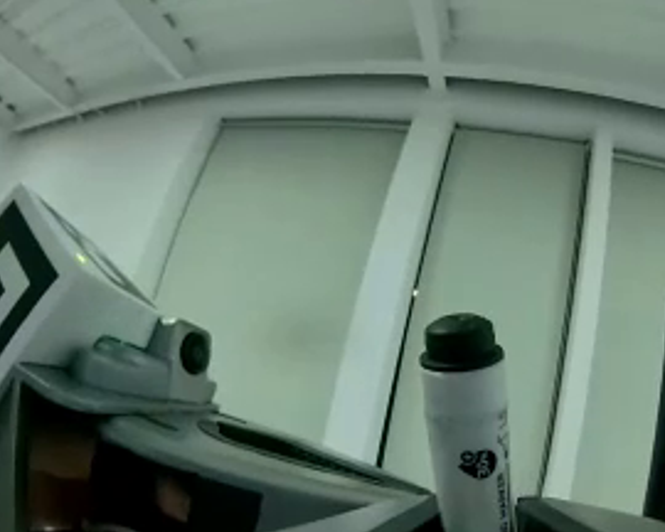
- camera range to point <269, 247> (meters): 2.46
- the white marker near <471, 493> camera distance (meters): 0.07
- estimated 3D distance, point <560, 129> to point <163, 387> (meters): 2.31
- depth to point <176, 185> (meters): 2.83
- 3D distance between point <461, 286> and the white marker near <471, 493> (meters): 1.95
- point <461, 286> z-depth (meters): 1.91
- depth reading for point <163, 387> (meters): 0.16
